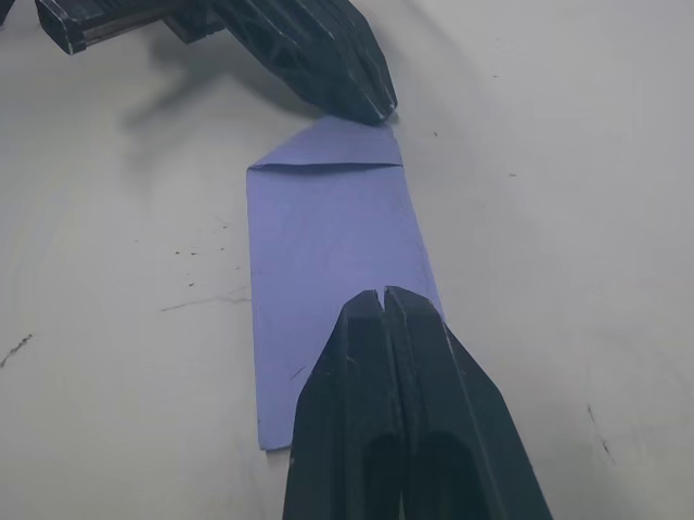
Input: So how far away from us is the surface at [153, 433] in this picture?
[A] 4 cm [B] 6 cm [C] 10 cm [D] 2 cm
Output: C
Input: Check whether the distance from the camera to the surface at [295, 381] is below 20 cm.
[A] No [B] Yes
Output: B
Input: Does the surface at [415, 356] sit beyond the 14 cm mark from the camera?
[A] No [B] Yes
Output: A
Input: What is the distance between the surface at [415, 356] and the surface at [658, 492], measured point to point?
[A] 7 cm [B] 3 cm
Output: A
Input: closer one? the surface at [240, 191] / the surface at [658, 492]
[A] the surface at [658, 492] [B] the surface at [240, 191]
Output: A
